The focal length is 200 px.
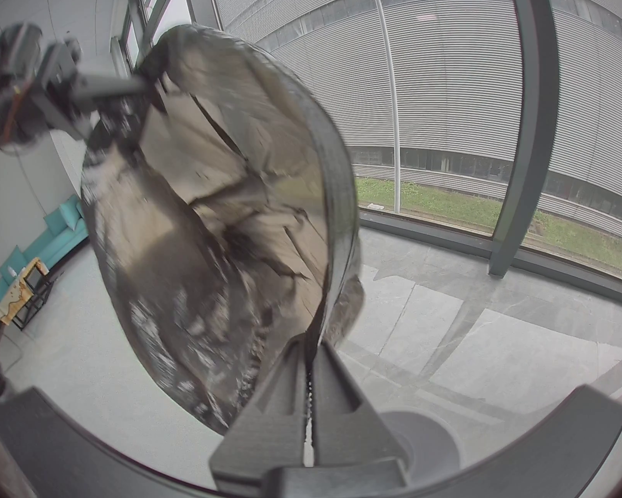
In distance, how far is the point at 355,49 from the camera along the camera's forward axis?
0.523 meters

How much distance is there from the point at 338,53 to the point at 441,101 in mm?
440

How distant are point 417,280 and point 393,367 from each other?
0.341 metres

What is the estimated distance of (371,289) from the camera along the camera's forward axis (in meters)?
0.731

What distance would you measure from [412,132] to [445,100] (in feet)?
0.571

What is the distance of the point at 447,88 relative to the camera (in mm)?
453

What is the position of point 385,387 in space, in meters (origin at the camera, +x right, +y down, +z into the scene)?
(0.203, 0.382, 0.474)

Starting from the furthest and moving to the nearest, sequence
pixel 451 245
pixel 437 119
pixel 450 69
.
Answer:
pixel 451 245 > pixel 437 119 > pixel 450 69

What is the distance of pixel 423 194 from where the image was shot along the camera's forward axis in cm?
78.5

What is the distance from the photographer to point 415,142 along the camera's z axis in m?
0.665

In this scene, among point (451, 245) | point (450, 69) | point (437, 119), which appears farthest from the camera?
point (451, 245)

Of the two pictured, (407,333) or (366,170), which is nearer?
(407,333)

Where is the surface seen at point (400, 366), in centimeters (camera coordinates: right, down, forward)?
(25.6, 34.1, 50.3)

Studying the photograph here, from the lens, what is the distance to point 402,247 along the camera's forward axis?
0.854m

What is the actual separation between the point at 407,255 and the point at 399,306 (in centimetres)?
25.7

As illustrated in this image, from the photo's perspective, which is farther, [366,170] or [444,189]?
[366,170]

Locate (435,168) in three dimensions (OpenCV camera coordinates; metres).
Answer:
(0.494, -0.306, 0.672)

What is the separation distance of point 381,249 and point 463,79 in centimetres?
73.3

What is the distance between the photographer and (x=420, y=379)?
46.0cm

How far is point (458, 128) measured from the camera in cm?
52.4

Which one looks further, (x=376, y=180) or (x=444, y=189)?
(x=376, y=180)

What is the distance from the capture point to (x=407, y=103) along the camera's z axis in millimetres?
574

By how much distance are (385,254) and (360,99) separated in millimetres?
663
